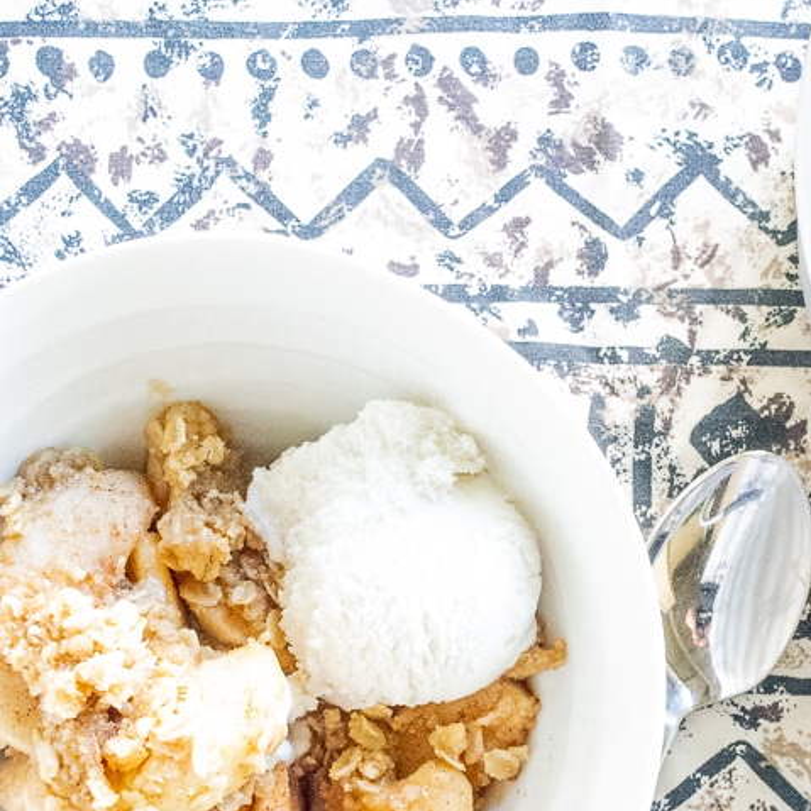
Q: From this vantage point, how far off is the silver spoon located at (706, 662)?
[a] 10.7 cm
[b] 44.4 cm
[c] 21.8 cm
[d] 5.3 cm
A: b
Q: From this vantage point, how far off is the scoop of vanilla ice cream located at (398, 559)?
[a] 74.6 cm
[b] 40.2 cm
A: b
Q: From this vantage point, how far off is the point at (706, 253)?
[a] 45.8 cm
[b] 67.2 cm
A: a
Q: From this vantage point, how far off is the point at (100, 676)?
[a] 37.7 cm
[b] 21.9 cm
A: a
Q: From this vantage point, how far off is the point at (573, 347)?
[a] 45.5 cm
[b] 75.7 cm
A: a
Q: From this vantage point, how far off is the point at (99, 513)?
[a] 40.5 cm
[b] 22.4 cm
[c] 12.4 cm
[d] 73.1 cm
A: a
